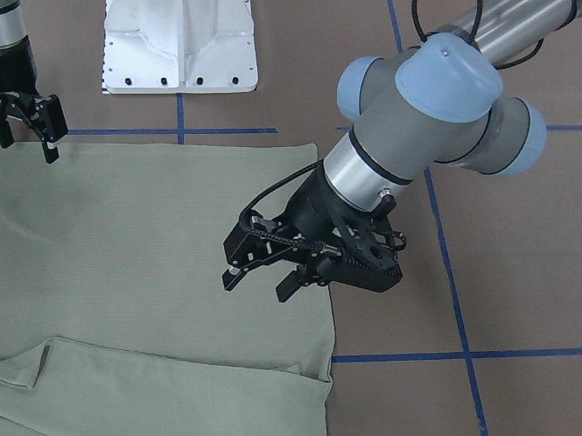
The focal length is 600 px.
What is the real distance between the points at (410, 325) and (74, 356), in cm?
47.8
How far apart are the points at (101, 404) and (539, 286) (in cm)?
67.0
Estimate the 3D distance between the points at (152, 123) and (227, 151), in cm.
13.8
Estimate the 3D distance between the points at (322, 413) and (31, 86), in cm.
58.7
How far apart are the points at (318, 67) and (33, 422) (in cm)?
75.3
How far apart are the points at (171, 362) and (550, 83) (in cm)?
84.2
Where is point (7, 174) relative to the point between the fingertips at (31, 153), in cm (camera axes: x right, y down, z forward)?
-4.7, 2.6, 3.0
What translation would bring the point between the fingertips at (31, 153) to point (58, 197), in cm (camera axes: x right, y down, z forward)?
3.5, 6.3, 2.1
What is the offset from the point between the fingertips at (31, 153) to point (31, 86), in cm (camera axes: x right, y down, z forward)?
3.1, -7.0, -9.5
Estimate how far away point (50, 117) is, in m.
0.823
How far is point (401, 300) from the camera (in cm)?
88.5
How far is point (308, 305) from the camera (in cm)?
87.8
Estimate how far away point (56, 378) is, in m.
0.808
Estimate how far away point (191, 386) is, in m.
0.808
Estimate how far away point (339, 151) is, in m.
0.552
